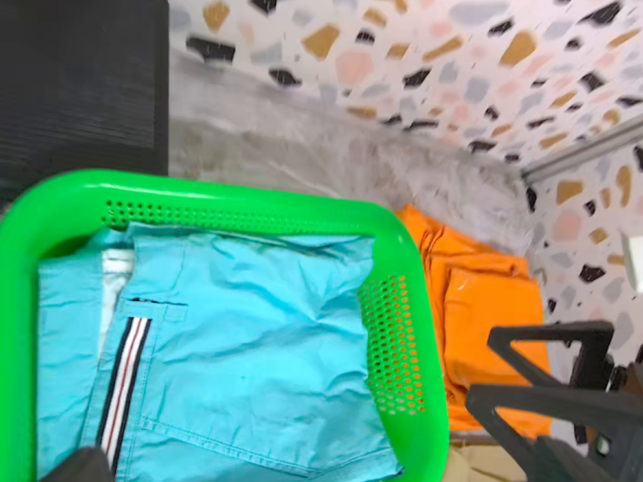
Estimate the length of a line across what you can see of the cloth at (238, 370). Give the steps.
Actual size ≈ 25.9 cm
Endpoints: (78, 391), (366, 355)
Size in the image = √((366 − 78)² + (391 − 355)²) = 290 px
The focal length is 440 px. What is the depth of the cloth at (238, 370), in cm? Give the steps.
Distance from the camera = focal length × actual size ÷ size in the image = 440 × 25.9 ÷ 290 = 39.3 cm
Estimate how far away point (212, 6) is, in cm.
44.4
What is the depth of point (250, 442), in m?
0.362
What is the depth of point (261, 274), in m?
0.385
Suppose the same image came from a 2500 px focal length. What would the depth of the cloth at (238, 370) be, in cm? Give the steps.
Distance from the camera = focal length × actual size ÷ size in the image = 2500 × 25.9 ÷ 290 = 223.3 cm
